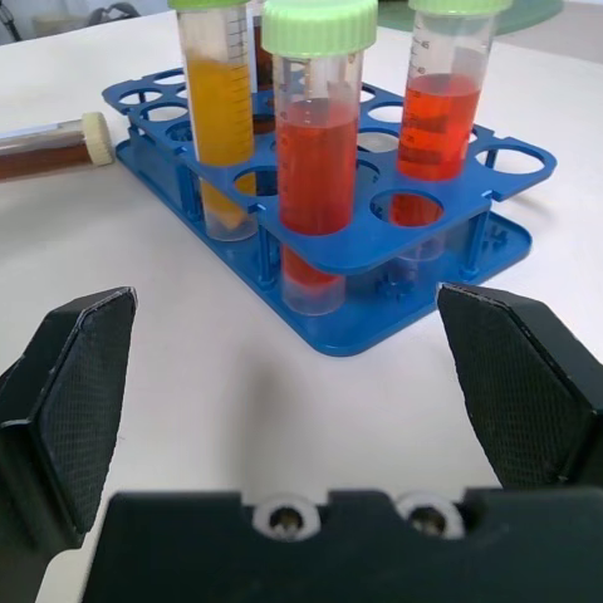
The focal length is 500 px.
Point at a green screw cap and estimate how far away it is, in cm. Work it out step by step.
Location: (299, 28)
Edge pixels: (263, 29), (376, 29)
Apparent span = 376 - 263 = 113 px
Actual span ≈ 3.1 cm
Distance = focal length * actual span / apparent span = 500 * 3.1 / 113 = 13.7 cm
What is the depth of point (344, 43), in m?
0.133
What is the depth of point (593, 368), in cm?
6.6
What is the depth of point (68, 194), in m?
0.312
